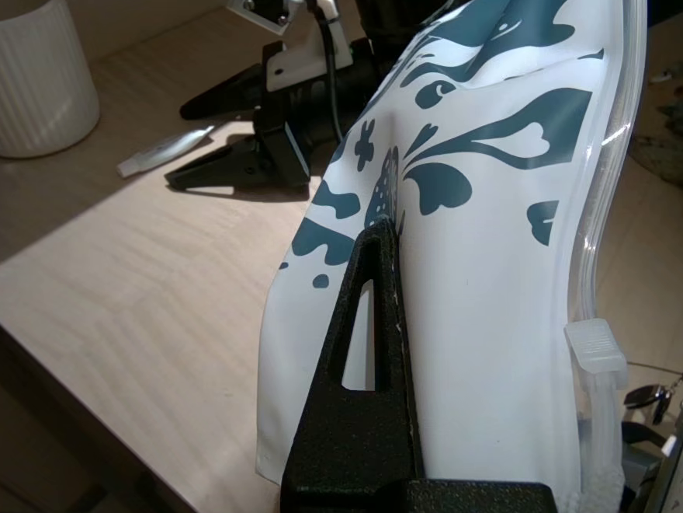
(1) Depth of the tube located at column 165, row 151 from the viewer? (Unit: cm) Roughly is fine.
Solution: It's about 36 cm away.
(2) Which is closer to where the photo was taken from, the spot at column 43, row 169 or the bag located at column 499, row 280?
Solution: The bag located at column 499, row 280 is nearer.
(3) Check if the spot at column 97, row 196 is closer to camera than the spot at column 538, row 359.
Solution: No.
(4) Camera-to-spot at column 135, row 151 range? (Unit: cm) Roughly is fine.
Solution: That's 36 cm.
